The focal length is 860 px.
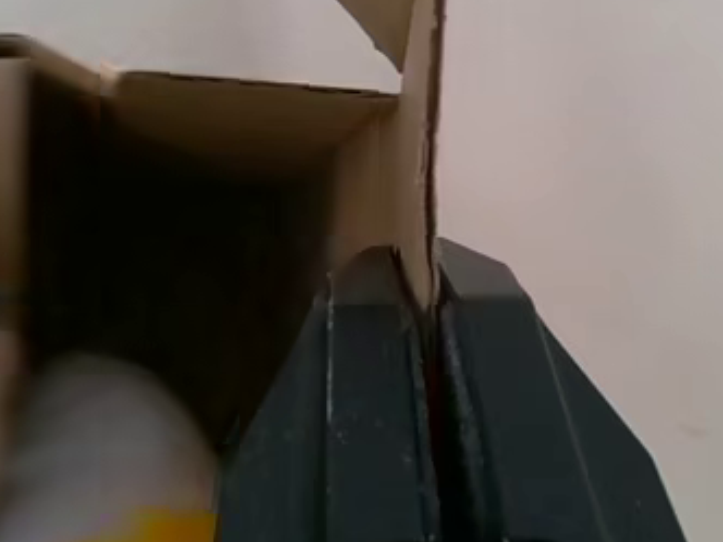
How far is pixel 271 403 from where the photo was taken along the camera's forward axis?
0.066m

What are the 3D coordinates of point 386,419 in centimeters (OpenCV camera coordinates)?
(0.2, 1.1, 6.3)

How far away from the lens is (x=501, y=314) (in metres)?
0.072

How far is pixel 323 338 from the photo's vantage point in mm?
71

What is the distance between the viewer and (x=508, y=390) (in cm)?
6.6

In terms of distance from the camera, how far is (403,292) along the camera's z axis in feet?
0.259

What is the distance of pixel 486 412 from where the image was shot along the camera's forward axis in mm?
64

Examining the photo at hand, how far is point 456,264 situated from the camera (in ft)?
0.262

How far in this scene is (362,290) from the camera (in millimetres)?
76

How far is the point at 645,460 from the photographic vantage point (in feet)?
0.212
